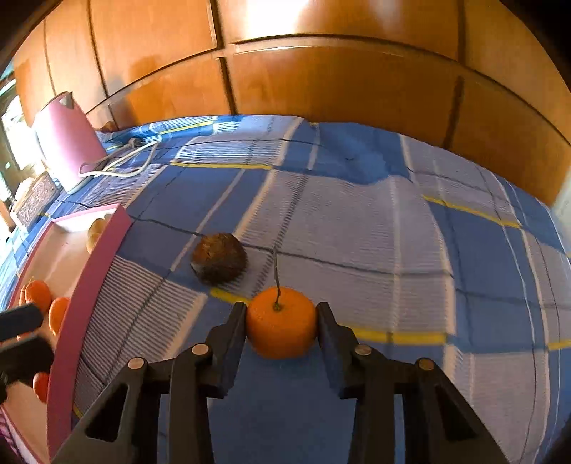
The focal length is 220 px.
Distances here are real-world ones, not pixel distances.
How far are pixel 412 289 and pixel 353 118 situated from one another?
0.295 m

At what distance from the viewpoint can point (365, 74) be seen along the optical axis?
0.233m

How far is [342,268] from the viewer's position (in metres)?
0.154

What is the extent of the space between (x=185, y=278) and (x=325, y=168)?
18.2cm

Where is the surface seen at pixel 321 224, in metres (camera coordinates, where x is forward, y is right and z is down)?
(0.183, 0.034, -0.021)

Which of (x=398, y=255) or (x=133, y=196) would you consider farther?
(x=133, y=196)

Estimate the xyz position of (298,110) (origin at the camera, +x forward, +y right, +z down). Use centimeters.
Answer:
(31.7, 2.9, -23.3)

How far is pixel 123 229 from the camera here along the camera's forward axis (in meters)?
0.194

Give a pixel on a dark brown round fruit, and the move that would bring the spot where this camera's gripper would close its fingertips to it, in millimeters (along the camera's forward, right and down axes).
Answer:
(218, 257), offset (16, -44, -31)

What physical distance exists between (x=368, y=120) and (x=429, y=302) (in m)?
0.303

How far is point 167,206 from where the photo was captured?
0.724 ft

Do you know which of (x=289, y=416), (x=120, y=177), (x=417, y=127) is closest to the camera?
(x=289, y=416)

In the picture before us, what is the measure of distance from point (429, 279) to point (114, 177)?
480 millimetres

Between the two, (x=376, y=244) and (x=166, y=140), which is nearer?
(x=376, y=244)

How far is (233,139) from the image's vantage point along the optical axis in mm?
288

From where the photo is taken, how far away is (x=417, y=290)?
129 mm

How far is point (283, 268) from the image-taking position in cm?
16.1

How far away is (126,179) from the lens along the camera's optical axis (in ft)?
0.937

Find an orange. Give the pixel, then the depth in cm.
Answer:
[281, 326], 9.7 cm
